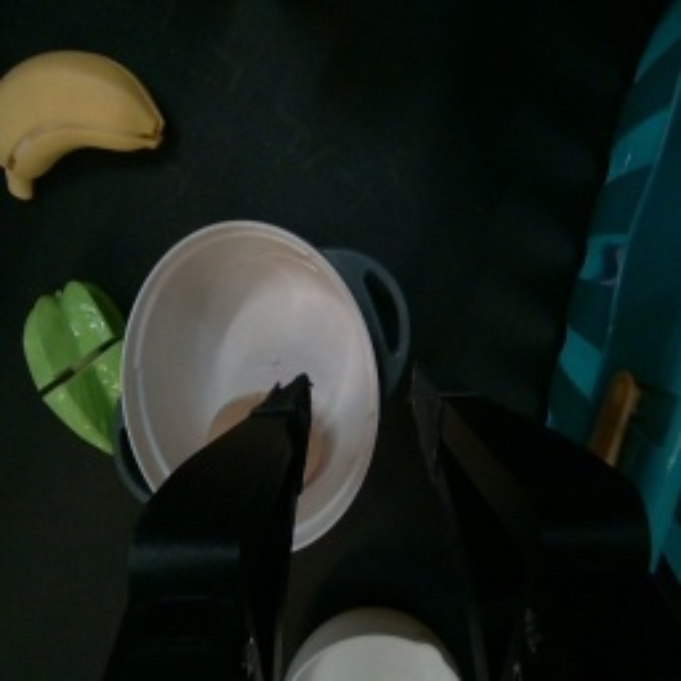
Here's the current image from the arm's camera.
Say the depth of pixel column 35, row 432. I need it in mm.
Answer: 255mm
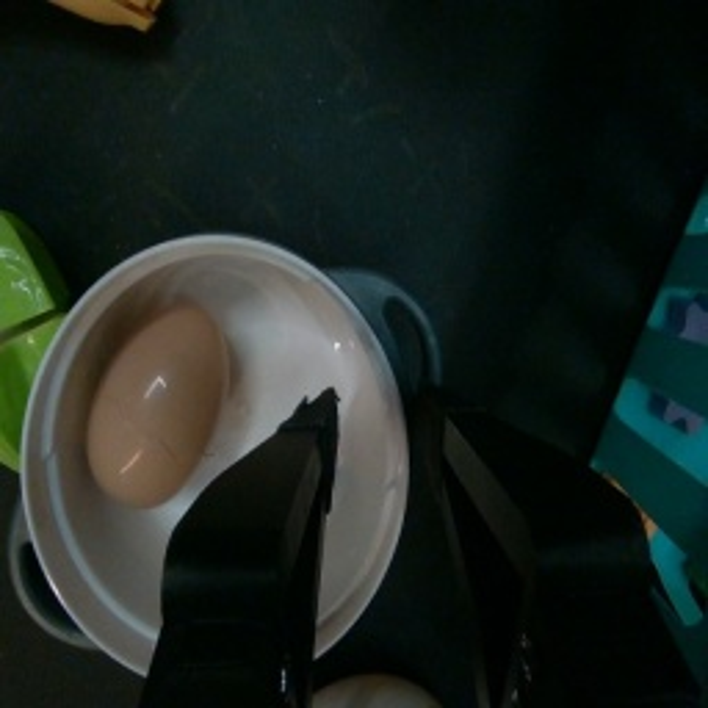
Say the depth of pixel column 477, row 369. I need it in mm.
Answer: 194mm
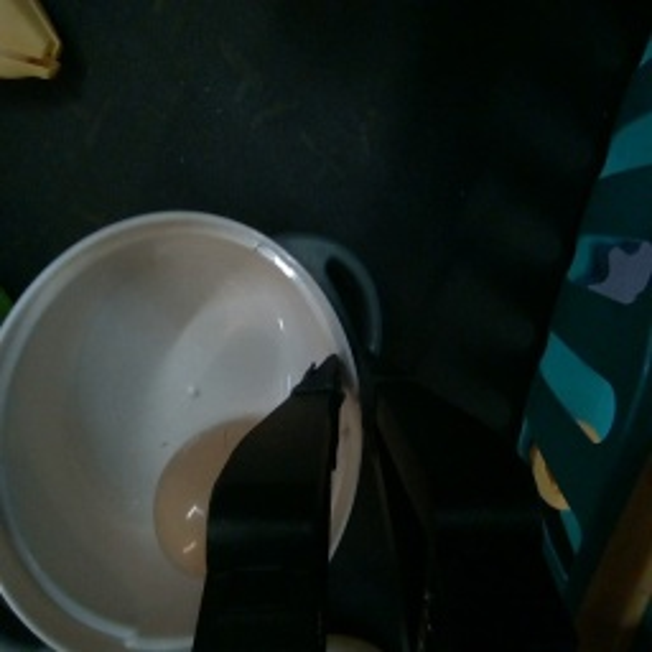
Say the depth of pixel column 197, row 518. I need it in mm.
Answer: 147mm
